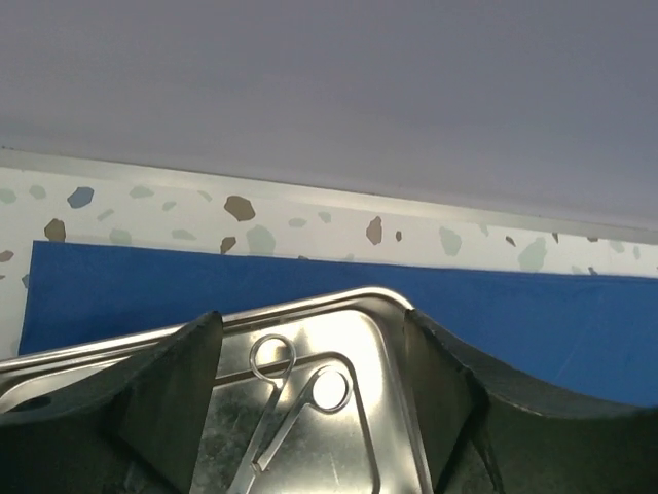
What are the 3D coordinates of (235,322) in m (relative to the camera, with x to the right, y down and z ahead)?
(-0.060, 0.044, 0.243)

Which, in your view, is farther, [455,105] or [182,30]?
[455,105]

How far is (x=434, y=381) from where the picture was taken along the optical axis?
0.109m

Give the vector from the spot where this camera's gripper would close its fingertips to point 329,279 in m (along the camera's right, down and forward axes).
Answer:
(0.004, -0.005, 0.115)

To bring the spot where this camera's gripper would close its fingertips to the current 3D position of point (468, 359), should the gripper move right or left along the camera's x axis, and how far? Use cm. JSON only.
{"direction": "right", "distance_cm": 4.0}

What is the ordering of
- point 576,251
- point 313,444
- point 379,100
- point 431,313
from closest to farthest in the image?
point 379,100 → point 313,444 → point 431,313 → point 576,251

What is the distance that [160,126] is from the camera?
0.240m

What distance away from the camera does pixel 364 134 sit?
242 millimetres

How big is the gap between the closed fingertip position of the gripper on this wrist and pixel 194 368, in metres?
0.046

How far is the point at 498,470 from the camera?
0.069 meters

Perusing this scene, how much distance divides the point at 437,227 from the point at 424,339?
0.188 meters

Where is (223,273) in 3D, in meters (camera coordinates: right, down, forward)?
(-0.070, 0.014, 0.249)

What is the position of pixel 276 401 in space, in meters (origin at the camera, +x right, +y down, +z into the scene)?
(-0.036, 0.091, 0.242)

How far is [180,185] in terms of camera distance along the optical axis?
0.262 metres

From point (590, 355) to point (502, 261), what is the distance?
0.094 m

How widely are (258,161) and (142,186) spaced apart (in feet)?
0.250

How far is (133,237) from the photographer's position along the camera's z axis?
0.247m

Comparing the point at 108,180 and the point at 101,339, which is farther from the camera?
the point at 108,180

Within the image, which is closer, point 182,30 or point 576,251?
point 182,30

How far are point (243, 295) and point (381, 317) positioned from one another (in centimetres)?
9.1

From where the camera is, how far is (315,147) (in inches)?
10.17

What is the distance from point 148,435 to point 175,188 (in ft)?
0.659

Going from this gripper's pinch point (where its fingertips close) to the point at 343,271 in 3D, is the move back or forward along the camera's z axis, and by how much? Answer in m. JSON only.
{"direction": "forward", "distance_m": 0.118}

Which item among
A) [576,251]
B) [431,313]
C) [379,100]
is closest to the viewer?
[379,100]

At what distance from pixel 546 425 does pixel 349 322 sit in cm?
21.1

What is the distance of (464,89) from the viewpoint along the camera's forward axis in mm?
200

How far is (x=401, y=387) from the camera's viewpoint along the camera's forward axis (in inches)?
10.21
